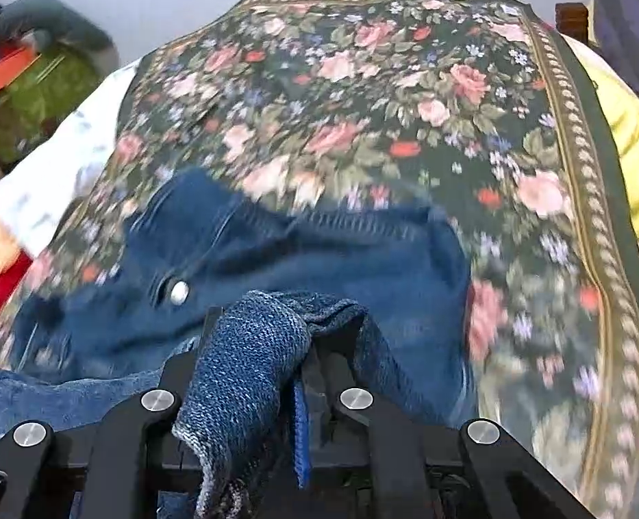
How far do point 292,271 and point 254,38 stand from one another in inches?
18.43

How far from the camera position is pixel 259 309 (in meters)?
0.106

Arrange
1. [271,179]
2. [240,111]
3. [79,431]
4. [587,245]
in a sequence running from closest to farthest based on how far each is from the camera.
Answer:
[79,431] → [587,245] → [271,179] → [240,111]

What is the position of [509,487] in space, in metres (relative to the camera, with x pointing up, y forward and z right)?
(-0.040, 0.060, 0.034)

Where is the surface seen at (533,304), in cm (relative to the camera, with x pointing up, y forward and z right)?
(-3.5, 26.9, 15.3)

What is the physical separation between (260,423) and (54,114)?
1696 millimetres

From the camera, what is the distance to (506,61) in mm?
433

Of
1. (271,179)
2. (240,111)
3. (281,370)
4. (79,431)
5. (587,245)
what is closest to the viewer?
(79,431)

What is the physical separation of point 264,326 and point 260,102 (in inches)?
21.36

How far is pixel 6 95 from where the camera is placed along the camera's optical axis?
3.716 feet

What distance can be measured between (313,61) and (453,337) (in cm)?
48.7

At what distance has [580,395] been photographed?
0.741ft

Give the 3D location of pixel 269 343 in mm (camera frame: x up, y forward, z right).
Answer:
(-20, 97, -11)

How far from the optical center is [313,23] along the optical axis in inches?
23.66

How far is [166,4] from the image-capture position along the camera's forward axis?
128.9 centimetres

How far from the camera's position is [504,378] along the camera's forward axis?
0.261 m

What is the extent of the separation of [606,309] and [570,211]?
0.109 metres

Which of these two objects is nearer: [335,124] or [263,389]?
[263,389]

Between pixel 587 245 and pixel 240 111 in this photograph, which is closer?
pixel 587 245

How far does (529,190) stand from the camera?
337 millimetres

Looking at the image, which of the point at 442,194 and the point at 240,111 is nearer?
the point at 442,194

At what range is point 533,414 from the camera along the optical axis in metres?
0.239

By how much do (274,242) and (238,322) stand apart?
23.9cm
